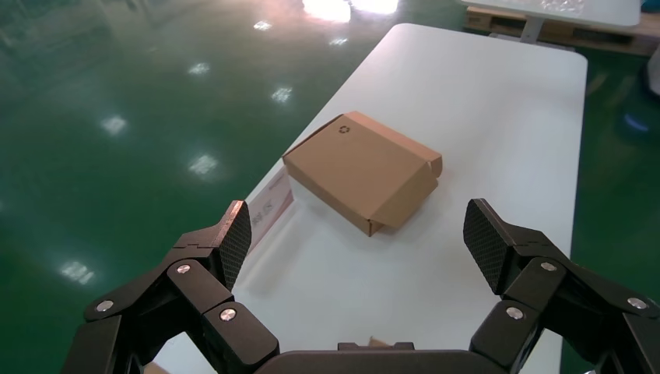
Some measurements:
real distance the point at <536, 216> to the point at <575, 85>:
407 millimetres.
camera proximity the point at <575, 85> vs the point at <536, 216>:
The point at <536, 216>.
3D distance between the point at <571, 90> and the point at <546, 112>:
107 millimetres.
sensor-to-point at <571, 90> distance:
747 millimetres.
